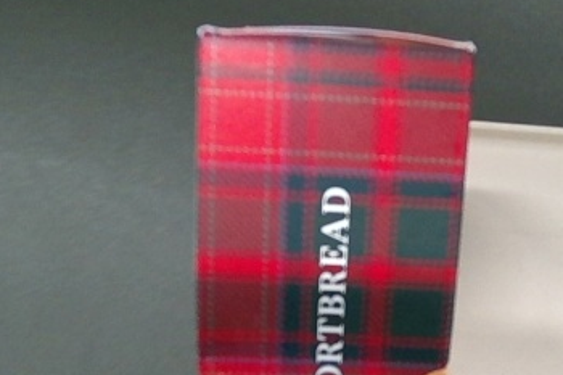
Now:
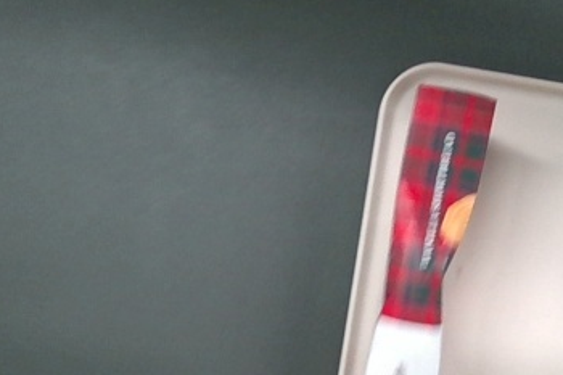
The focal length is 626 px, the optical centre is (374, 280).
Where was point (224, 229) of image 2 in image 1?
[78, 366]
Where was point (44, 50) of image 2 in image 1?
out of view
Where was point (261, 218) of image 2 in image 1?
[131, 344]
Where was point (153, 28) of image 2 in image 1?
out of view
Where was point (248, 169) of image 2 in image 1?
[104, 277]
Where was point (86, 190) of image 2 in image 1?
out of view
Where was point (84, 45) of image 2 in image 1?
out of view
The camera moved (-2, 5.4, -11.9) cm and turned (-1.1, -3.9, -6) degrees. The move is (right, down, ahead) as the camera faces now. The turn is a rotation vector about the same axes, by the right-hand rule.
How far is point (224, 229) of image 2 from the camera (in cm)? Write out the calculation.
Match in image 1: (78, 366)
Lens distortion: small
With the camera's turn undone = (78, 366) rotated by (1.1, 3.9, 6) degrees = (123, 323)
Disparity in x = 123 - 224 = -101 px
Pixels from centre = 123 - 374 = -251 px
Depth = (focal length * move right - pixels from centre * move ahead) / disparity = (626 * (-2) - (-251) * (-11.9)) / (-101) = (-1252 - 2986.9) / (-101) = -4238.9 / (-101) = 42.0 cm
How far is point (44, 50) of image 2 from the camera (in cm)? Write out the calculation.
Match in image 1: out of view, so can't triangulate
Depth by eye ~ 40.2 cm
